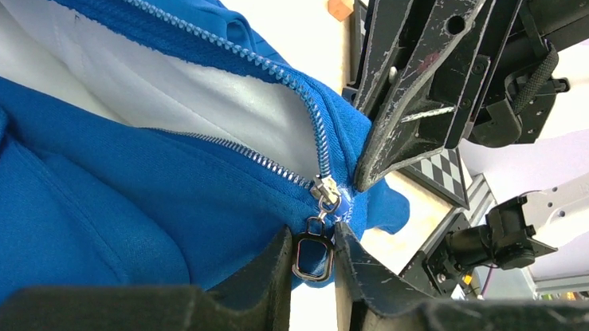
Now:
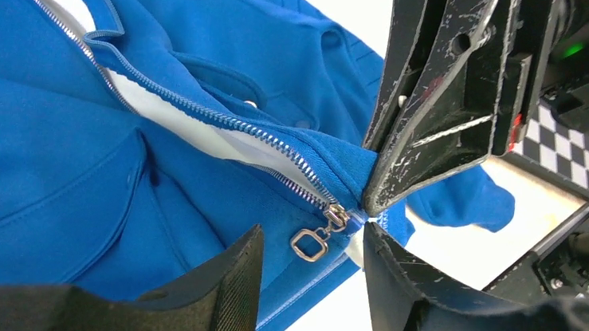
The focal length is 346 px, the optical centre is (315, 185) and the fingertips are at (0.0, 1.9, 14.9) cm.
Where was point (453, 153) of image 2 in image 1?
[415, 141]
